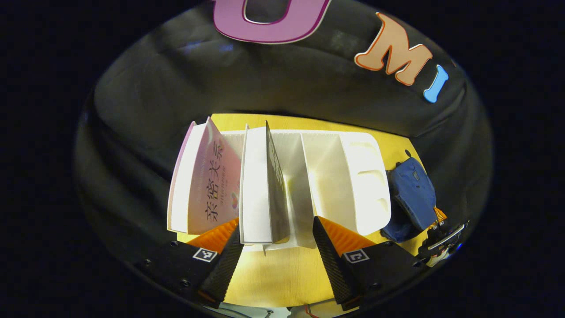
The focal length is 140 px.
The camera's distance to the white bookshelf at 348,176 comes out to 23 centimetres.
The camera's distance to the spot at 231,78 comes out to 31 centimetres.
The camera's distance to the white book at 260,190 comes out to 13 centimetres.
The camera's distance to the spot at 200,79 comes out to 29 centimetres.
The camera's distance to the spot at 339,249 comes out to 7 centimetres.
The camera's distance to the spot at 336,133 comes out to 26 centimetres.
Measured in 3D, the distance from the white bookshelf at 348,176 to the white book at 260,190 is 18 centimetres.
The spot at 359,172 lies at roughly 23 centimetres from the camera.
